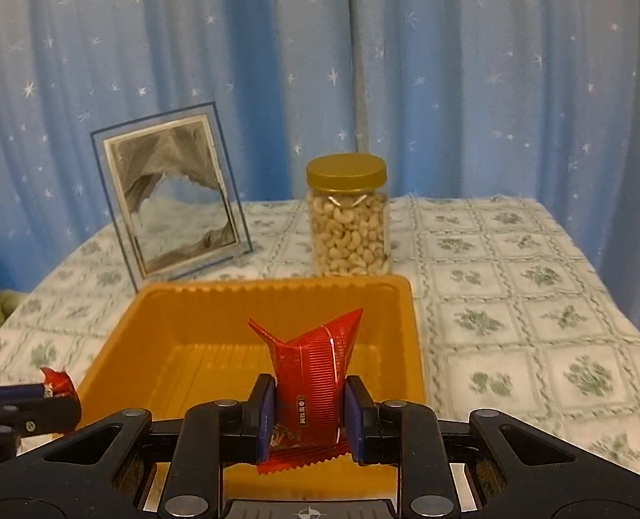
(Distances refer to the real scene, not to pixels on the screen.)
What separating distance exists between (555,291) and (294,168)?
1.618 feet

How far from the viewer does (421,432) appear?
80 mm

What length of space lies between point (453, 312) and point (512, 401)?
0.13 m

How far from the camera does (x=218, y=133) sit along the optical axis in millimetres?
546

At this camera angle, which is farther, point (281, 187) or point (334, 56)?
point (281, 187)

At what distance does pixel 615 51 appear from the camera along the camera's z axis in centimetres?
59.6

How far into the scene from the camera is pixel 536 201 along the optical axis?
686mm

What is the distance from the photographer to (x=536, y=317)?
413mm

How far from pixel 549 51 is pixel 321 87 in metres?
0.42

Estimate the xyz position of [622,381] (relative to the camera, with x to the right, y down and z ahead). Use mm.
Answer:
(294, 112, 315)

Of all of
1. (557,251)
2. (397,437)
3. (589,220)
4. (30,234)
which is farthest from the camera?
(30,234)

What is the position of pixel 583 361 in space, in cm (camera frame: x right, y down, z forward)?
(26.0, 9.5, 34.4)

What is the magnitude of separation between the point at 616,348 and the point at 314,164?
0.40m

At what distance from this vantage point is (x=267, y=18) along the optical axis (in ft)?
2.28

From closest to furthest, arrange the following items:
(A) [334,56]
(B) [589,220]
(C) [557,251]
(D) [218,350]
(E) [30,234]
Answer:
(D) [218,350], (C) [557,251], (A) [334,56], (B) [589,220], (E) [30,234]

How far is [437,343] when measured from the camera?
0.40m

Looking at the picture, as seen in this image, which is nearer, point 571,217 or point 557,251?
point 557,251

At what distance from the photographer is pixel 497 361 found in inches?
14.52

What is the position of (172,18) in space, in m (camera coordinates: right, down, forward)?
(-0.275, -0.462, 0.665)

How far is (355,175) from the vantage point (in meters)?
0.45

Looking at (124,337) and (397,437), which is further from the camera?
(124,337)

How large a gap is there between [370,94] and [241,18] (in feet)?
0.94

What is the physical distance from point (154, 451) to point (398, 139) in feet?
2.42
